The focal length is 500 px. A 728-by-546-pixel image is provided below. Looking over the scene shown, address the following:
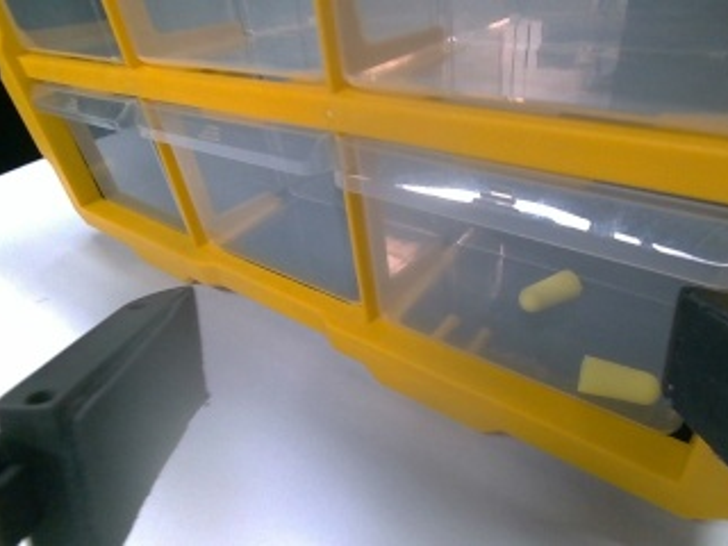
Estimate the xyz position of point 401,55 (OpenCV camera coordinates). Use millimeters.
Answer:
(11, -61, 139)

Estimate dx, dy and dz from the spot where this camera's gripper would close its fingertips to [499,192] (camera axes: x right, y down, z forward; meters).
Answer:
(0.022, -0.028, 0.018)

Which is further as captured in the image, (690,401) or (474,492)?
(474,492)

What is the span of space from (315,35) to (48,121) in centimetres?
23.8

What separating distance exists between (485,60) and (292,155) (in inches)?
2.96

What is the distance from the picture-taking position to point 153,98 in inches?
8.48

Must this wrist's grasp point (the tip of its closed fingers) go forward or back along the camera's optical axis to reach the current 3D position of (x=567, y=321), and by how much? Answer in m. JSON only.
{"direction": "forward", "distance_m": 0.035}

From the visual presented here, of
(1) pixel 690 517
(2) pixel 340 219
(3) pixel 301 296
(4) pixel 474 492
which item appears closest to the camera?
(1) pixel 690 517

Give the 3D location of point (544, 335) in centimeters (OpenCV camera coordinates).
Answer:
(5.8, 2.0, 15.5)

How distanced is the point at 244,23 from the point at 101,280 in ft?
0.65

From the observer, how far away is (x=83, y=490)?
63 millimetres

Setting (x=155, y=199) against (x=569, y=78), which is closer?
(x=569, y=78)

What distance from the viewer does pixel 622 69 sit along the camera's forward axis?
10.5 centimetres

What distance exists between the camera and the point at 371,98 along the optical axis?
0.475 feet

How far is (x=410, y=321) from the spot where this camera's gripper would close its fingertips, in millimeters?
84

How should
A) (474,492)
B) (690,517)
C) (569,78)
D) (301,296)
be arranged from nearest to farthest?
1. (569,78)
2. (690,517)
3. (474,492)
4. (301,296)

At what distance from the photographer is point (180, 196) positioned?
0.26 metres

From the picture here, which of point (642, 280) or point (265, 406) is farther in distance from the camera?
point (265, 406)

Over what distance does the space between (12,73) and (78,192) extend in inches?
2.99

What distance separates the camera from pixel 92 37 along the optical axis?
0.24 metres

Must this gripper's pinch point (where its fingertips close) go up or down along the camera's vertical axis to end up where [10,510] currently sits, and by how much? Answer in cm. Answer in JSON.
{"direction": "down", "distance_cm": 2.1}

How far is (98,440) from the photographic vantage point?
65mm

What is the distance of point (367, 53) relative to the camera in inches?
5.69

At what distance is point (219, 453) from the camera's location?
193 mm

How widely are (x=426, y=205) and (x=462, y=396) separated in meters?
0.07

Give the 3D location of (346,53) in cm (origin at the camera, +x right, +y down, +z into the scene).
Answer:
(-0.5, -6.5, 14.7)

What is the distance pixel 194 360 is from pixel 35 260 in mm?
308
